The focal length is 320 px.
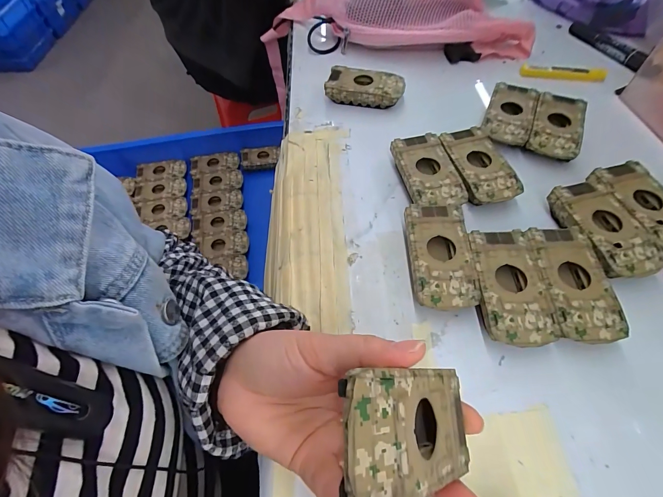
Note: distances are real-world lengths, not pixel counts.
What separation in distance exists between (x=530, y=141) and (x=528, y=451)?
0.292 metres

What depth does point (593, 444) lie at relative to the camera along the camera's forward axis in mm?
220

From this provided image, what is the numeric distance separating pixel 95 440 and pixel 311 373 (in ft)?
0.350

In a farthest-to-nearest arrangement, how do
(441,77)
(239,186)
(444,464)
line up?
(239,186) > (441,77) > (444,464)

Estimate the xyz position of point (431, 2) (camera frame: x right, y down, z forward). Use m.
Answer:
(0.148, -0.366, 0.481)

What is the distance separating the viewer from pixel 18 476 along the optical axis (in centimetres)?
13.1

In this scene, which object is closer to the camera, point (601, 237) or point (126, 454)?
point (126, 454)

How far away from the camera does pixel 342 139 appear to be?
0.386 meters

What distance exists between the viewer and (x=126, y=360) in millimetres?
182

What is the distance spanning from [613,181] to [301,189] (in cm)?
30.1

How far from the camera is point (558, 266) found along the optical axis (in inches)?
10.42

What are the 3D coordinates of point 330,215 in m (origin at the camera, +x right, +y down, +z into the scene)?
(-0.001, -0.033, 0.328)

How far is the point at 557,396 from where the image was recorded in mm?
235

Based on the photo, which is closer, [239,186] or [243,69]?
[239,186]

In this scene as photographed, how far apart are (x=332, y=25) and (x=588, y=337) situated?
51.3 cm

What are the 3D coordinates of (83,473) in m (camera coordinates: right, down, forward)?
(-0.113, 0.103, 0.148)

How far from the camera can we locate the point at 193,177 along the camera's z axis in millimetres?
656

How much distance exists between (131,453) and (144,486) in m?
0.021

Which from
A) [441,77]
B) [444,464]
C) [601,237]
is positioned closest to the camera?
[444,464]

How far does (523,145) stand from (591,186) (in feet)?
0.261

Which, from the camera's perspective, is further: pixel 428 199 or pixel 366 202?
pixel 366 202

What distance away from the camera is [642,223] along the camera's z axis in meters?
0.282

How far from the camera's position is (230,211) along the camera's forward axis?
0.614 m
